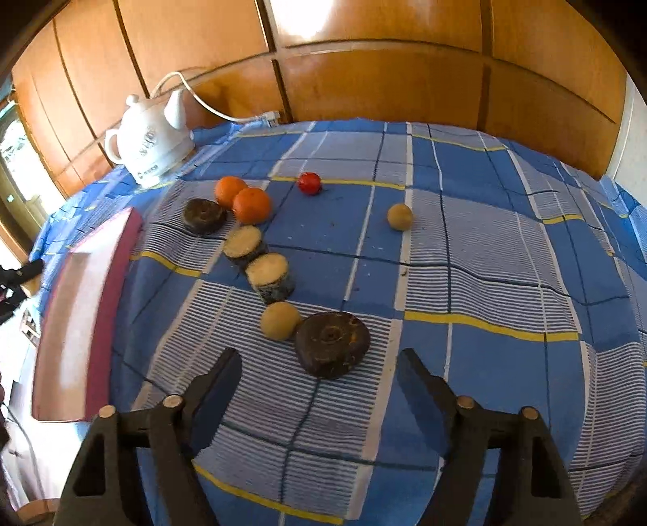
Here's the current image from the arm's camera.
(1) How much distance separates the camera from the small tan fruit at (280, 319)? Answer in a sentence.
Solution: From the lens, the small tan fruit at (280, 319) is about 15.7 centimetres away.
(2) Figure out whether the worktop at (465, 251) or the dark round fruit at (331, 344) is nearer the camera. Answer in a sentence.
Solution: Between the dark round fruit at (331, 344) and the worktop at (465, 251), the one closer to the camera is the dark round fruit.
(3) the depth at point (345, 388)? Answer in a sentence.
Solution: Relative to the camera, point (345, 388) sits at a depth of 14.4 centimetres.
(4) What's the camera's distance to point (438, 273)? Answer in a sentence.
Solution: Point (438, 273) appears at a camera distance of 18.1 centimetres.
